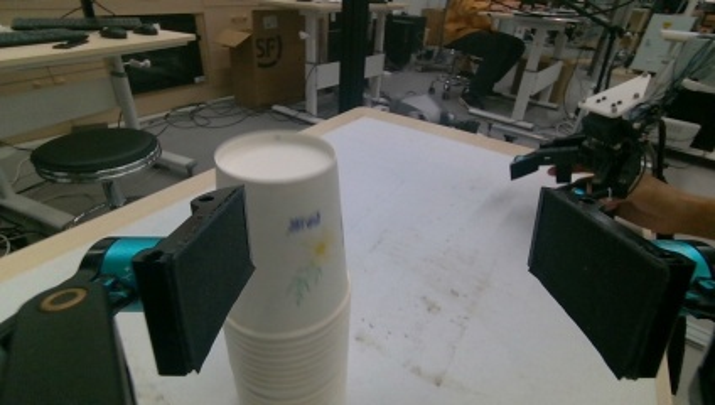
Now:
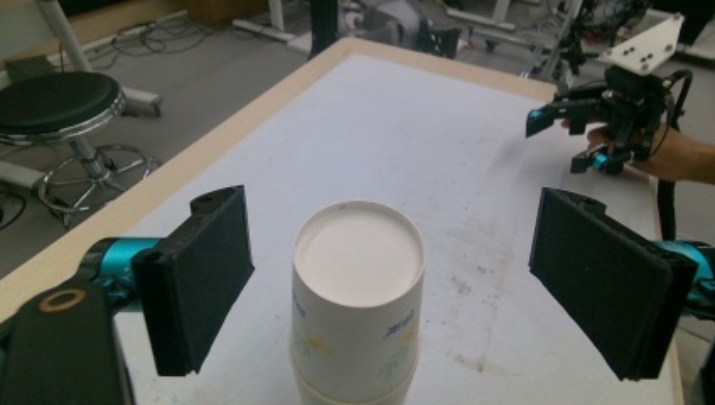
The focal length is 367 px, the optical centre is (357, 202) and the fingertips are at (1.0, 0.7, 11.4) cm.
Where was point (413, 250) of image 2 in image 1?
[326, 163]
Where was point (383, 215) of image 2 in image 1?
[310, 146]
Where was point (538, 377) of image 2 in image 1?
[502, 398]
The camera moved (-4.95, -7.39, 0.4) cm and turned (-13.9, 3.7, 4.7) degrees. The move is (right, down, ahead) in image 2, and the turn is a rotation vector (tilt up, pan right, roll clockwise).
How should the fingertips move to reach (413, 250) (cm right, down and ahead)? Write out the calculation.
Match in image 1: (326, 163)
Lens distortion: small
With the camera's turn undone = (326, 163) rotated by (13.9, -3.7, -4.7) degrees = (292, 72)
Parallax in y = 72 - 250 = -178 px
Pixels from centre = 72 - 202 = -130 px
Depth = (focal length * move down - pixels from centre * move ahead) / parallax = (367 * (-7.39) - (-130) * 0.4) / (-178) = (-2712.13 - (-52)) / (-178) = -2660.13 / (-178) = 14.9 cm
Right of the camera = (x - centre x) * depth / focal length = (413 - 357) * 14.9 / 367 = 2.3 cm
Down from the camera = (y - centre y) * depth / focal length = (250 - 202) * 14.9 / 367 = 1.9 cm
From the fingertips = (right, down, depth) - fingertips = (2.3, 1.9, 14.9) - (1.0, 0.7, 11.4) = (1.3, 1.2, 3.5) cm
Between the fingers? no
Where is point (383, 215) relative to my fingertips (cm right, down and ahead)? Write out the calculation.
Match in image 1: (310, 146)
Lens distortion: small
With the camera's turn undone = (310, 146) rotated by (13.9, -3.7, -4.7) degrees = (273, 54)
Parallax in y = 54 - 215 = -161 px
Pixels from centre = 54 - 202 = -148 px
Depth = (focal length * move down - pixels from centre * move ahead) / parallax = (367 * (-7.39) - (-148) * 0.4) / (-161) = (-2712.13 - (-59.2)) / (-161) = -2652.93 / (-161) = 16.5 cm
Right of the camera = (x - centre x) * depth / focal length = (383 - 357) * 16.5 / 367 = 1.2 cm
Down from the camera = (y - centre y) * depth / focal length = (215 - 202) * 16.5 / 367 = 0.6 cm
From the fingertips = (right, down, depth) - fingertips = (1.2, 0.6, 16.5) - (1.0, 0.7, 11.4) = (0.2, -0.1, 5.1) cm
Between the fingers? no
